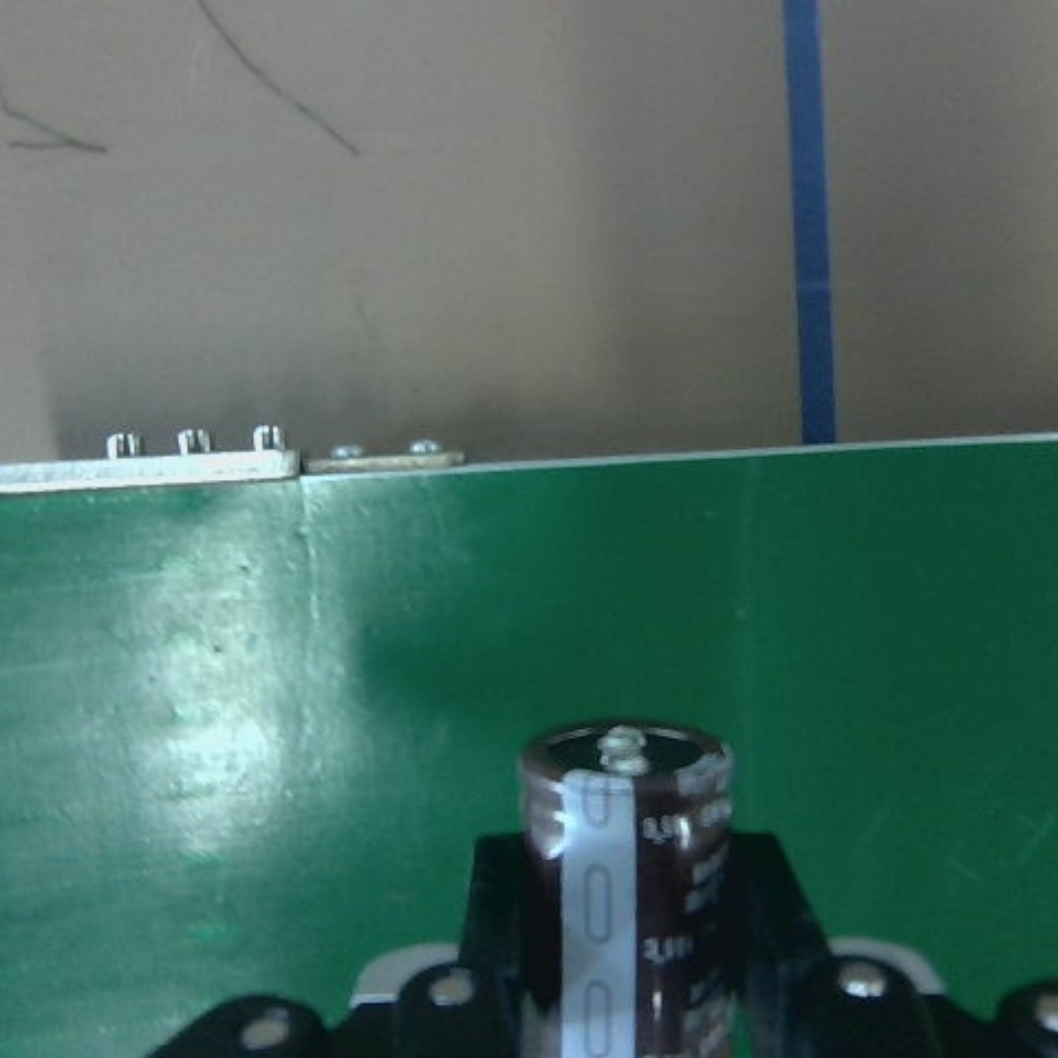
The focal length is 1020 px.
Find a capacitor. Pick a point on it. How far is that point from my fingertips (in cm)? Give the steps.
Where the fingertips would meet: pixel (622, 898), depth: about 16.0 cm
Capacitor: pixel (622, 794), depth: about 13.1 cm
Ahead = object depth - fingertip depth = 13.1 - 16.0 = -2.9 cm
Right of the fingertips: about -0.2 cm
Down from the fingertips: about -2.4 cm
Distance = sqrt(ahead^2 + right^2 + down^2) = sqrt((-2.9)^2 + (-0.2)^2 + (-2.4)^2) = 3.8 cm
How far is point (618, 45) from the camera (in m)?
0.27
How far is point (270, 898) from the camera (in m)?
0.21
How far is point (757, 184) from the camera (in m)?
0.28
